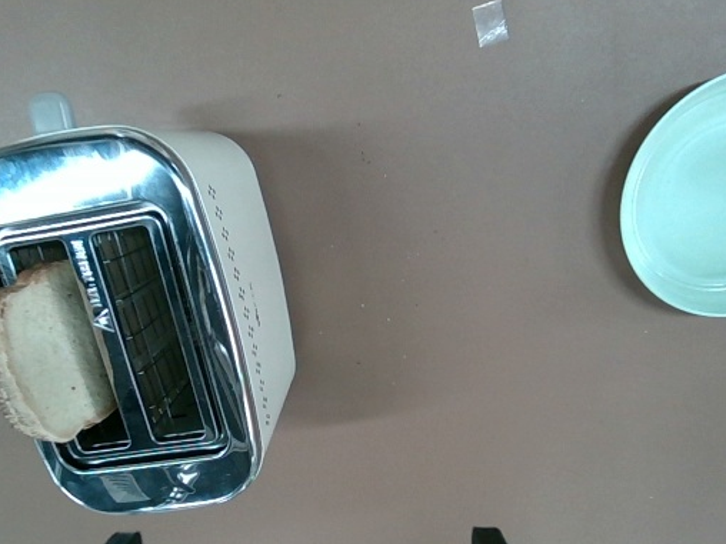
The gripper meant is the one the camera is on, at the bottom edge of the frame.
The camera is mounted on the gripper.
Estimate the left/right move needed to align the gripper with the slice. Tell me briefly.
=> Approximately 16.8 centimetres left.
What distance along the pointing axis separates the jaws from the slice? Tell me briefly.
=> 15.7 centimetres ahead.
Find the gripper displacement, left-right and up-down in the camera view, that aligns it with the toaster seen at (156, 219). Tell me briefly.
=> Shift 9.7 centimetres left and 11.3 centimetres up.
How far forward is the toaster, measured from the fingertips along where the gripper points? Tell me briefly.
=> Roughly 15.7 centimetres.
